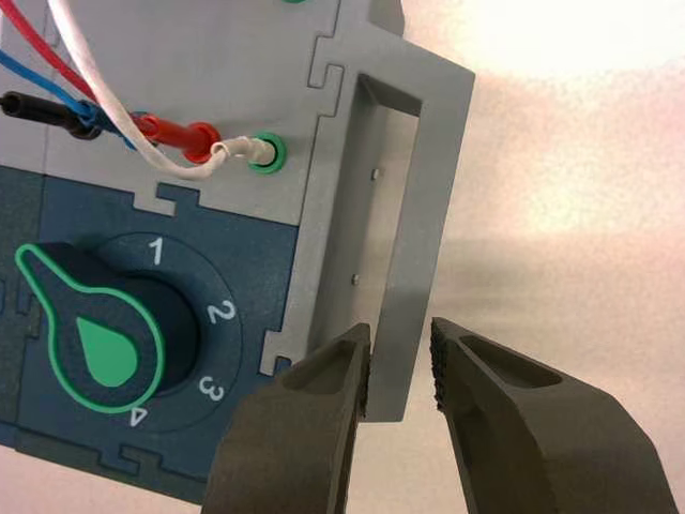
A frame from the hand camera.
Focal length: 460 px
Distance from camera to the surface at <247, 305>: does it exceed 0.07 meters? yes
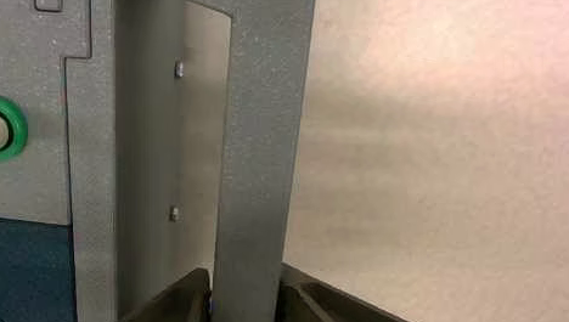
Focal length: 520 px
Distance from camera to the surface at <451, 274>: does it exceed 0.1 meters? yes
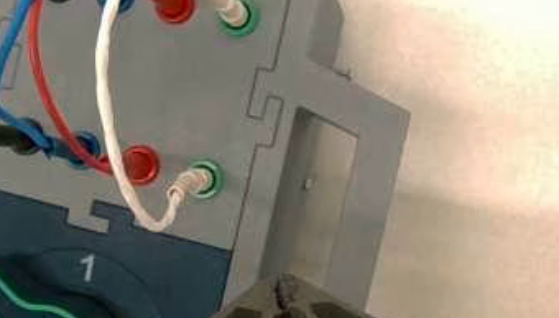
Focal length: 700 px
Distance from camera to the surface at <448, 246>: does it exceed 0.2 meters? yes
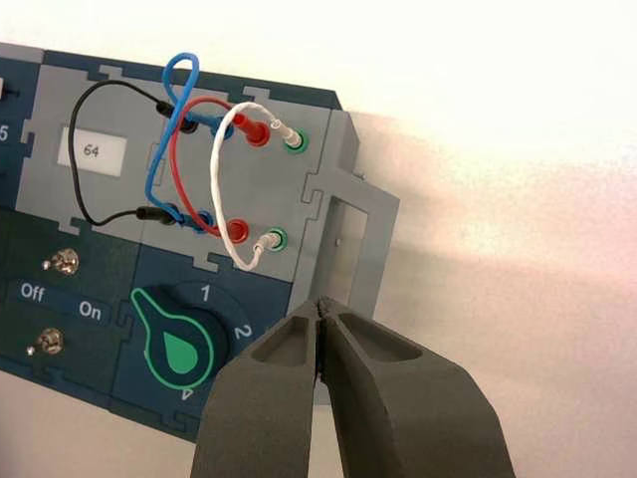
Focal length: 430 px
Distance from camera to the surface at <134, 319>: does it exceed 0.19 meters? yes
